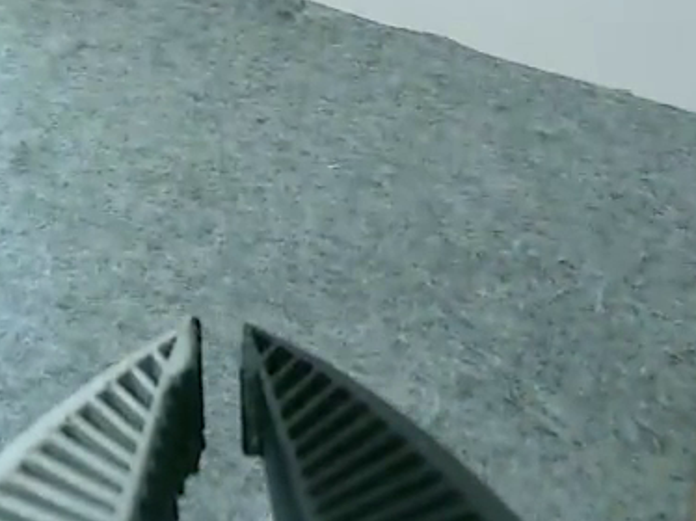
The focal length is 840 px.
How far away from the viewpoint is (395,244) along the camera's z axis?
373 mm

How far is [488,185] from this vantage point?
407 mm

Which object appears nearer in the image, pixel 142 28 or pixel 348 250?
pixel 348 250

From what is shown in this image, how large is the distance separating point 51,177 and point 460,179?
0.191m

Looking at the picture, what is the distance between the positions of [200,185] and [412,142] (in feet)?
0.361

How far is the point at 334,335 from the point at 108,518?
0.248 metres

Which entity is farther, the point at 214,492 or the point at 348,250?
the point at 348,250

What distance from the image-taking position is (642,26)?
46.3cm

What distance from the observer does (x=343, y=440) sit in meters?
0.107

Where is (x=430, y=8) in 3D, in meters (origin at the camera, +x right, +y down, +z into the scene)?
(0.049, -0.150, 0.496)

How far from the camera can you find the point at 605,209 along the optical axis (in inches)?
15.92

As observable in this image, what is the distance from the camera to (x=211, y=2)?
1.563 ft

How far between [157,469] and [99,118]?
328mm

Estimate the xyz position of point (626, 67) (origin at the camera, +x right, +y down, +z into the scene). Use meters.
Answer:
(0.157, -0.109, 0.482)

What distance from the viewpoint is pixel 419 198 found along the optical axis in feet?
1.293

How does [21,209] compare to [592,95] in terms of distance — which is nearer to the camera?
[21,209]

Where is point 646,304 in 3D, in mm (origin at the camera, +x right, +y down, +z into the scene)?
(125, 18, 365)

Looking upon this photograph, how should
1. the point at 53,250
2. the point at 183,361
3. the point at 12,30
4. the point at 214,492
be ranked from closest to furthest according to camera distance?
the point at 183,361 → the point at 214,492 → the point at 53,250 → the point at 12,30

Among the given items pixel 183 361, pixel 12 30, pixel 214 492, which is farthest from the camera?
pixel 12 30

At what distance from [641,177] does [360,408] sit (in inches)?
13.69

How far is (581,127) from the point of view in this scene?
446mm

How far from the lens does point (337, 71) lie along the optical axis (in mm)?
450
